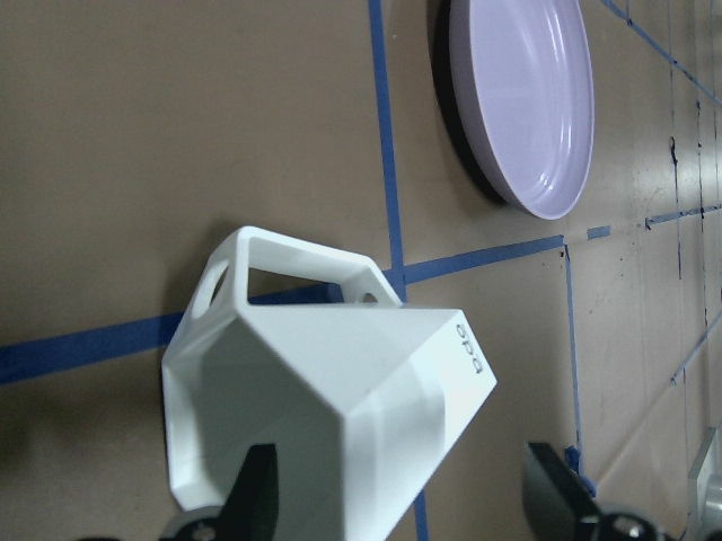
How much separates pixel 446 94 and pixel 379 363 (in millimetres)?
201

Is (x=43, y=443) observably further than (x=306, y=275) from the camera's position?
No

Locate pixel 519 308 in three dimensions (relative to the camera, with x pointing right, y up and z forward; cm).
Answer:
(11.0, -2.8, 37.4)

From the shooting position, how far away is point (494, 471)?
1.123 ft

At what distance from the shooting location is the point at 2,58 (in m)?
0.137

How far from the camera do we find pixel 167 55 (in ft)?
0.566

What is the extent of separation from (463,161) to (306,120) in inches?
5.05

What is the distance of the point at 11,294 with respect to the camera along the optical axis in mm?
138

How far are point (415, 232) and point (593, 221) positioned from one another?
0.300 meters

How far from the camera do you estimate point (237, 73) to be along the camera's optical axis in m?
0.193

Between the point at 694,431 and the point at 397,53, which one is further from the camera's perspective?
the point at 694,431

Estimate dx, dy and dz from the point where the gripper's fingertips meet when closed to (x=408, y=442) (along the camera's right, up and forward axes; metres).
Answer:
(0.000, 0.009, -0.011)

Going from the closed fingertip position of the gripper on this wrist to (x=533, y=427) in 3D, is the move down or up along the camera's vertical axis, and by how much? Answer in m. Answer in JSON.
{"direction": "down", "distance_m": 0.059}

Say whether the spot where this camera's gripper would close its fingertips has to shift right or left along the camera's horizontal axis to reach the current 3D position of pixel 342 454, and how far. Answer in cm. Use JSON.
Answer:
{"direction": "left", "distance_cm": 1.8}

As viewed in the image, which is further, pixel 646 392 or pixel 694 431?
pixel 694 431

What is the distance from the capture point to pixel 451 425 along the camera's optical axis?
0.170 meters

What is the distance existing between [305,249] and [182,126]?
6.0 centimetres

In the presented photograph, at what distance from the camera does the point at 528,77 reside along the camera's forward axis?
0.380 m

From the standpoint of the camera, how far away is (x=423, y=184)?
0.928 feet

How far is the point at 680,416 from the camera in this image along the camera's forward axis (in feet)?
2.670

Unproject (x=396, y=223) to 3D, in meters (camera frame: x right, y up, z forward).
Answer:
(0.016, 0.023, 0.265)

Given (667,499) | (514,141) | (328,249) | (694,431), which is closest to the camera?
(328,249)

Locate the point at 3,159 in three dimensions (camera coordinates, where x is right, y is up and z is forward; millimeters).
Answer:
(-96, 29, 137)

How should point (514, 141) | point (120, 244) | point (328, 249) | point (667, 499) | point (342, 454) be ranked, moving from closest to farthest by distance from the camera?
point (342, 454) < point (120, 244) < point (328, 249) < point (514, 141) < point (667, 499)

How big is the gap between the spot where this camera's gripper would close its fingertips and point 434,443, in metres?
0.011

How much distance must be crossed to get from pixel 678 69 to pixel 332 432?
3.107 ft

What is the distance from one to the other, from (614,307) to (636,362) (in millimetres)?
110
